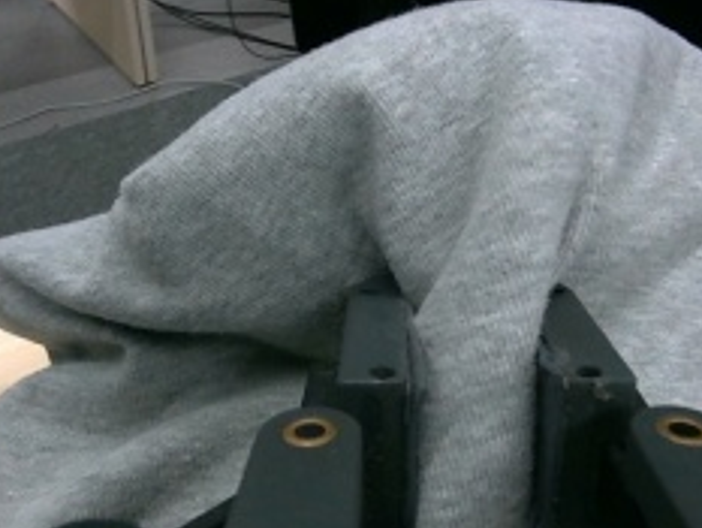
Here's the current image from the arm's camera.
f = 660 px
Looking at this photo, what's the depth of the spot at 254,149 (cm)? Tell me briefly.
9.8 centimeters or so.
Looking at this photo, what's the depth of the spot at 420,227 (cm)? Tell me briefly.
9.4 centimeters or so.
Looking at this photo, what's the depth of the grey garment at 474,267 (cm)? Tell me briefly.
8.7 centimeters or so.
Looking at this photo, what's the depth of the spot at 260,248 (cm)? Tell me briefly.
10.0 centimeters or so.
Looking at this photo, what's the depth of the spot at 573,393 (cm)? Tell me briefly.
7.2 centimeters or so.
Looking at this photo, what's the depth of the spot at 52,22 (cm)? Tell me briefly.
198.1 centimeters or so.
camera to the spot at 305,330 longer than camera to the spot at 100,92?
No
